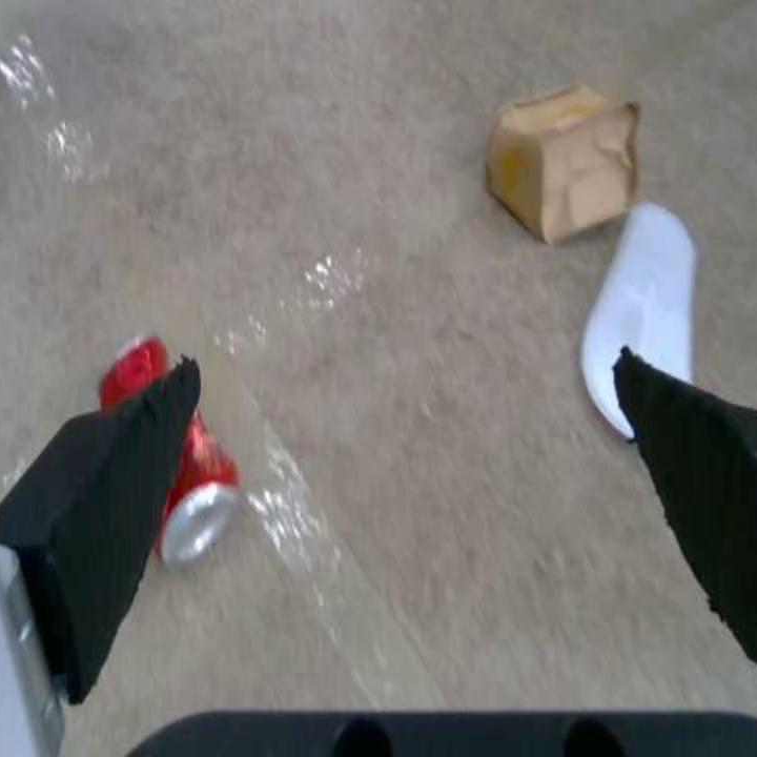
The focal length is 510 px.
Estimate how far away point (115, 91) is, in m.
0.531
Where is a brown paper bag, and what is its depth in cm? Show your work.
Location: (566, 159)
Edges: (485, 165), (636, 165)
Size in pixels = 636 − 485 = 151 px
Actual size ≈ 16.8 cm
Depth = focal length × actual size / size in pixels = 510 × 16.8 / 151 = 56.7 cm
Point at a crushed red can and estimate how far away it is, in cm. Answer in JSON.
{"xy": [206, 462], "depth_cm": 32.7}
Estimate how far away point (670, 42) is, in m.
0.814
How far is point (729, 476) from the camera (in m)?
0.089
